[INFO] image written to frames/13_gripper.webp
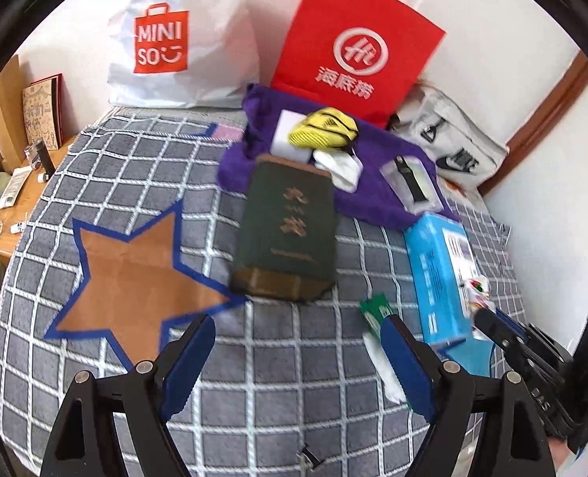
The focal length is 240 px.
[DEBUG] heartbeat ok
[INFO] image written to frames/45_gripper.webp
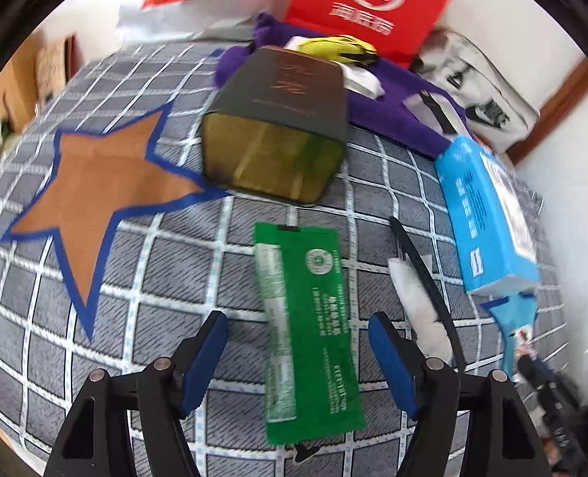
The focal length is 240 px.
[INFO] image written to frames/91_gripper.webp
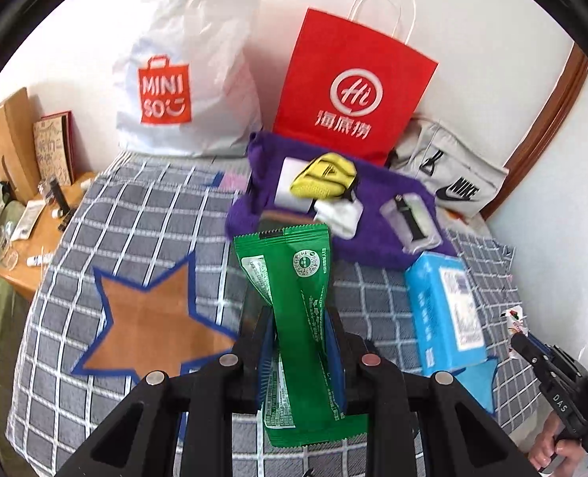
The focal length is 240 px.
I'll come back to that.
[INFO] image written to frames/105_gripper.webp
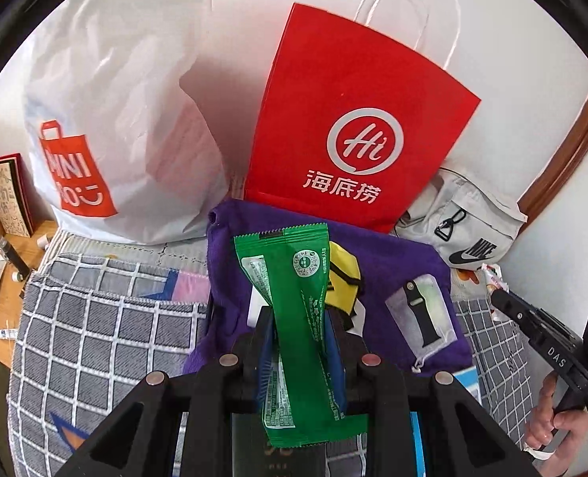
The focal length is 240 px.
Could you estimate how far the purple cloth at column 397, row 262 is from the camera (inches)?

13.9in

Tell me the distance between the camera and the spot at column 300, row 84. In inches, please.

7.5in

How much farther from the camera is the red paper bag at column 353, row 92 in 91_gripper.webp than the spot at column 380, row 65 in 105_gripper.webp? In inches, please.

6.4in

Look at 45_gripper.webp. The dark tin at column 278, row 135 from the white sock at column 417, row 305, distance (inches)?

5.4in

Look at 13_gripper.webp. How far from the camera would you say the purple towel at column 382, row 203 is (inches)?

11.1in

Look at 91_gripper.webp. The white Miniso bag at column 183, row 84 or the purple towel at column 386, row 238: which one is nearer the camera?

the white Miniso bag

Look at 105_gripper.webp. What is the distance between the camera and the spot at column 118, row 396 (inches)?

5.8in

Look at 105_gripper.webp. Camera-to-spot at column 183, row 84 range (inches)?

10.1in

